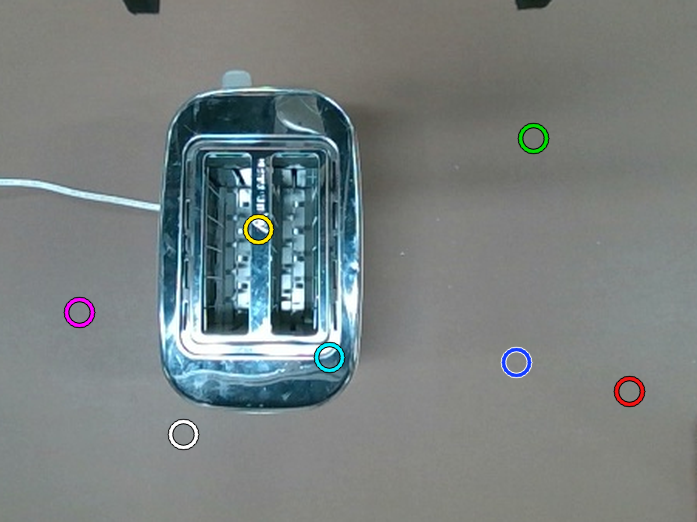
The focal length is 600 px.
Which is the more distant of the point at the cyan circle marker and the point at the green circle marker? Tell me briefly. Farther: the point at the green circle marker
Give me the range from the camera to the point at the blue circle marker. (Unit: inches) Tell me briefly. About 25.4 inches from the camera.
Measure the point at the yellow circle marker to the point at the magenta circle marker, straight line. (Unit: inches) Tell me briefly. Looks like 10.9 inches.
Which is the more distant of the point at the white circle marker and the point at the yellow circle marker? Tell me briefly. The more distant is the point at the white circle marker.
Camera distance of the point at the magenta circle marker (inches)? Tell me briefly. Depth: 24.0 inches.
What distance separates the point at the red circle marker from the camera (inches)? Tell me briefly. 25.8 inches from the camera.
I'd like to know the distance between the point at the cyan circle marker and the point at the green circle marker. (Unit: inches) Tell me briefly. I get 14.3 inches.
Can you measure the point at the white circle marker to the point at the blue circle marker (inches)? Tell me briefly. 13.9 inches
